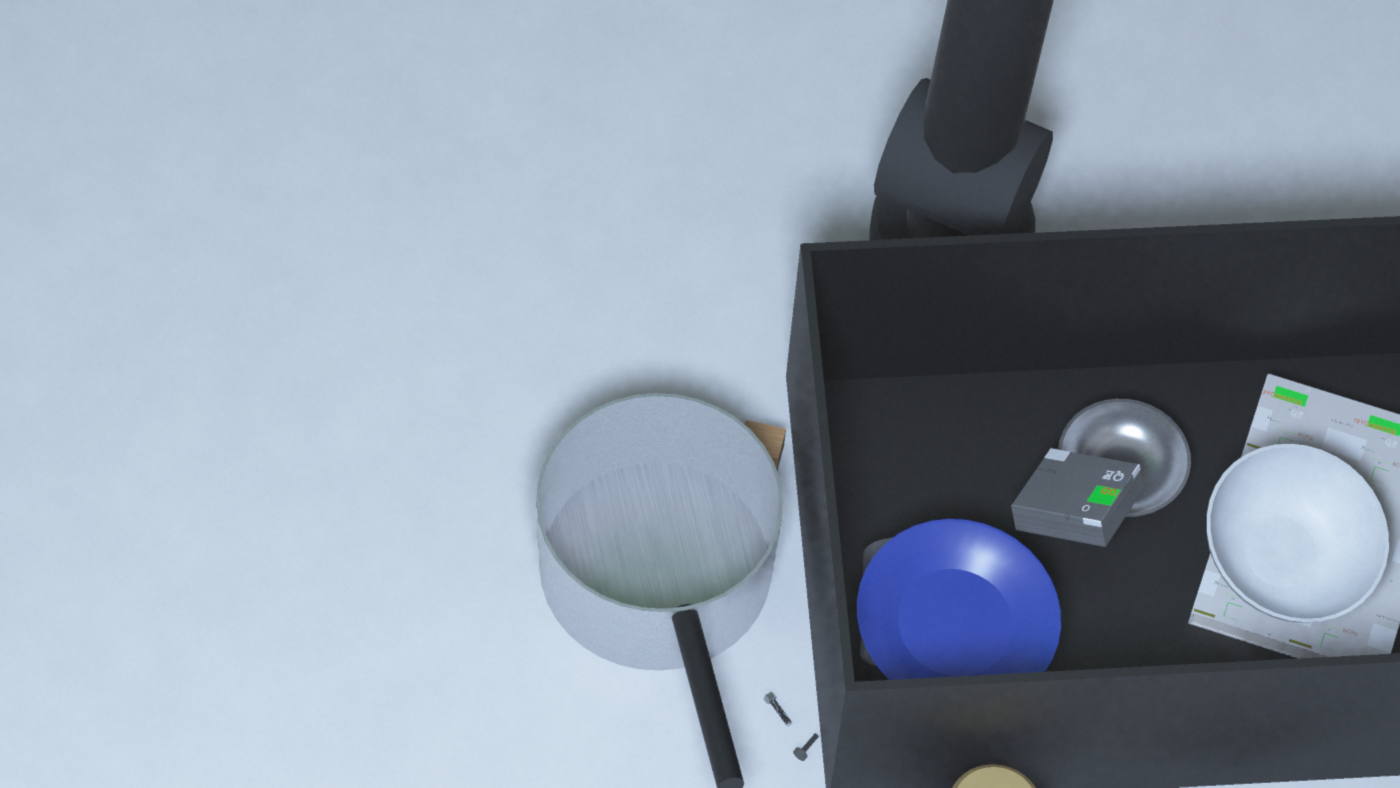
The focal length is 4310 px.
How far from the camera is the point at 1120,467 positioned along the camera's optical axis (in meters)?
3.56

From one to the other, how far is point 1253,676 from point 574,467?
60.7 centimetres

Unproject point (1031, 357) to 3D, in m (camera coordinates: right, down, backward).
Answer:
(0.282, -0.031, -3.664)

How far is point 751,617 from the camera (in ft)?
11.61

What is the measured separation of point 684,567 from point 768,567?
0.358 feet

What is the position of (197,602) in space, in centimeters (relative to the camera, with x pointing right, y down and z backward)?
(-41.5, 17.2, -355.2)

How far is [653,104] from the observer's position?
149.81 inches

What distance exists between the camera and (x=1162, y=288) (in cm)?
357.7

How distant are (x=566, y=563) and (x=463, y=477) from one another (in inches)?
4.71

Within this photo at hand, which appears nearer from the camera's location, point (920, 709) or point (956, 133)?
point (920, 709)

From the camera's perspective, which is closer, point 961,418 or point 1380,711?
point 1380,711

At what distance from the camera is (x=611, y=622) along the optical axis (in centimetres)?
347.1

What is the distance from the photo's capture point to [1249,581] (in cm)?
355.8

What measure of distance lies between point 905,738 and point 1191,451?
436 millimetres

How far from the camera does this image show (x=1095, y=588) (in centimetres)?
358.5

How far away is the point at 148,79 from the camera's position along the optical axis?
3798mm

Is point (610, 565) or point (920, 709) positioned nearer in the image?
point (920, 709)

